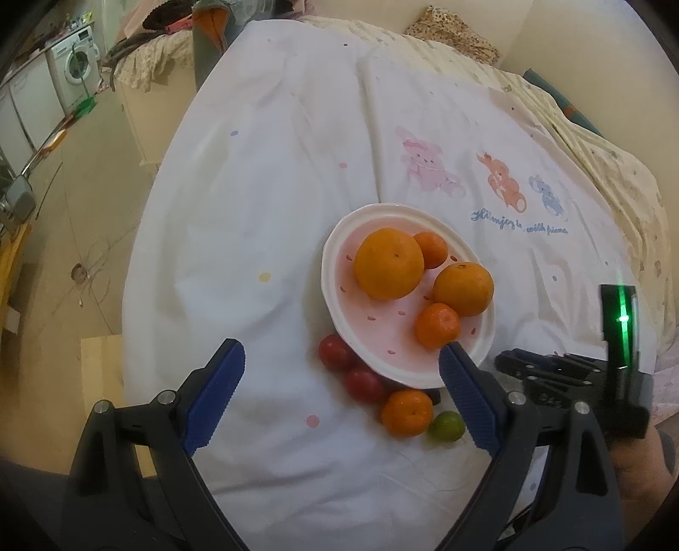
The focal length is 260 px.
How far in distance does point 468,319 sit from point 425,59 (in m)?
0.972

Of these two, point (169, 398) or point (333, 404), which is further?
point (333, 404)

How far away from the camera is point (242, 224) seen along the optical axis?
22.6 centimetres

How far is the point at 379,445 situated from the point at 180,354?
173 millimetres

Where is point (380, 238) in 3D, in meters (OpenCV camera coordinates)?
(0.033, -0.029, 0.222)

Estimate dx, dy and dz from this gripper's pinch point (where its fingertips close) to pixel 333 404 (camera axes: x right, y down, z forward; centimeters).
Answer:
(-0.6, 6.9, 5.6)

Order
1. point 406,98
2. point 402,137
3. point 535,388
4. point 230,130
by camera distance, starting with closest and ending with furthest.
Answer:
point 535,388 < point 230,130 < point 402,137 < point 406,98

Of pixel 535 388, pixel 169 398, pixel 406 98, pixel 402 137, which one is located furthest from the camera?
pixel 406 98

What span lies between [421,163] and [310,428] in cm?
37.3

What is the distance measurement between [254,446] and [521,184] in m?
0.585

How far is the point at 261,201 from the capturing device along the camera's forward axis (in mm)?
245

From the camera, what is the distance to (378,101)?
1.325 ft

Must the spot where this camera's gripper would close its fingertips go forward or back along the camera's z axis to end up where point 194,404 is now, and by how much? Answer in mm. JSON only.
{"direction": "back", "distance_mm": 65}

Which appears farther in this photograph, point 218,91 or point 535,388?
point 218,91

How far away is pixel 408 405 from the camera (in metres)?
0.179

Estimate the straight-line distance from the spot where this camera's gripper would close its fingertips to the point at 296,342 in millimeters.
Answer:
82

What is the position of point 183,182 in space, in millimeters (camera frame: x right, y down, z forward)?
(-175, -100, 240)

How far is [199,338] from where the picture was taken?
17.3 centimetres

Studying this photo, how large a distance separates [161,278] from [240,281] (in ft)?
0.296

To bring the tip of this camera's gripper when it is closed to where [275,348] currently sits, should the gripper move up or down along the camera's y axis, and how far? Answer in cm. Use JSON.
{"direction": "down", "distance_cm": 2.4}

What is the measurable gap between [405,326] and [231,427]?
17.8 cm

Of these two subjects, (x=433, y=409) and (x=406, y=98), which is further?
(x=406, y=98)

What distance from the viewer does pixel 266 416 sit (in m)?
0.167

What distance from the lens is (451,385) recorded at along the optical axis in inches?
3.73

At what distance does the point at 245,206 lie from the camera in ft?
0.769

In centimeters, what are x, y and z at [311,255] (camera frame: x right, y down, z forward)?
(-2.7, -1.6, 23.8)

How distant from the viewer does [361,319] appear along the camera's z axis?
231 mm
